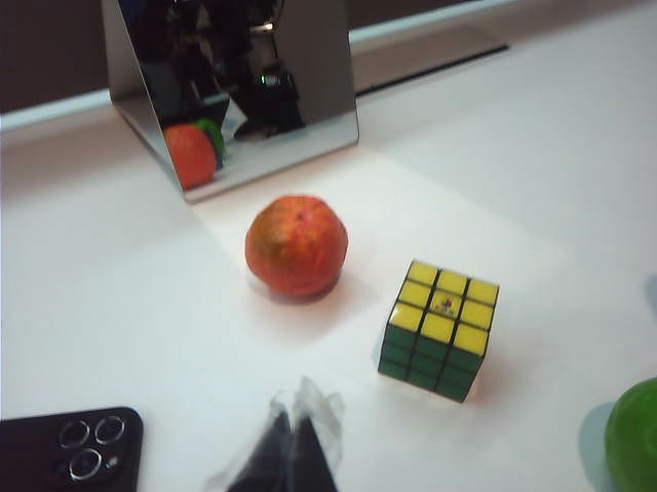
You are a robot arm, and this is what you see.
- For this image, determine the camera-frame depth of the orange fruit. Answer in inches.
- around 12.1 inches
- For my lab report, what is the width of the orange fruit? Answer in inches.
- around 2.8 inches
